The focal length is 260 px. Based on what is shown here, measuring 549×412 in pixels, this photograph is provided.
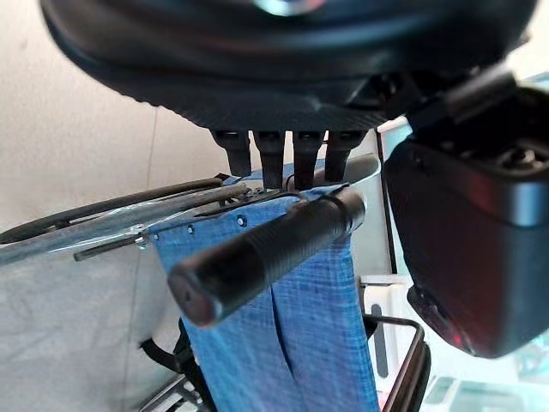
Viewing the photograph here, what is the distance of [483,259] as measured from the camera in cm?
6.1

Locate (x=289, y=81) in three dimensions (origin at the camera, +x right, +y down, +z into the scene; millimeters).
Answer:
(0, -27, 54)

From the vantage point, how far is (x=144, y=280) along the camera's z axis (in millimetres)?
750

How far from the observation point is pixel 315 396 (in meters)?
0.279

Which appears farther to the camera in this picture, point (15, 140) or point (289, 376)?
point (15, 140)

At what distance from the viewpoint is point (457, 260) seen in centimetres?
6.7

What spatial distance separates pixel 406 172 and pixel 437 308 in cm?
4.5

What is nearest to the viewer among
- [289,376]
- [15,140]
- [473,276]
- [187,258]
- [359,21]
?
[359,21]

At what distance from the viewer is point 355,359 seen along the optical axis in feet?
0.762

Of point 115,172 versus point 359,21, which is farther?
point 115,172

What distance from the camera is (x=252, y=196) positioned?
0.302 meters

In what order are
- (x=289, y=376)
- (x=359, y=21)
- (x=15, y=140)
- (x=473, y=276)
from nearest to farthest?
(x=359, y=21) < (x=473, y=276) < (x=289, y=376) < (x=15, y=140)

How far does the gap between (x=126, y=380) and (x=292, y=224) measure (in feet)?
2.668

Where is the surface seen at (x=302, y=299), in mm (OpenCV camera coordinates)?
(14, 83, 251)

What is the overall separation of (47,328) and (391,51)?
82.4cm

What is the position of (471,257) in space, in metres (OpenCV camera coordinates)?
(0.044, 0.011, 0.063)

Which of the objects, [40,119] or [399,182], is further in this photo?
[40,119]

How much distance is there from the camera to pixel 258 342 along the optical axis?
0.302 metres

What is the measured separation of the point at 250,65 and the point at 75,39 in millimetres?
32

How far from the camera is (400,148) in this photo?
2.75 inches

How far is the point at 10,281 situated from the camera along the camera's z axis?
1.800 ft

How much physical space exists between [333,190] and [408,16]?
12.3 centimetres

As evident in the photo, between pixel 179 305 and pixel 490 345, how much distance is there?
10.0 cm
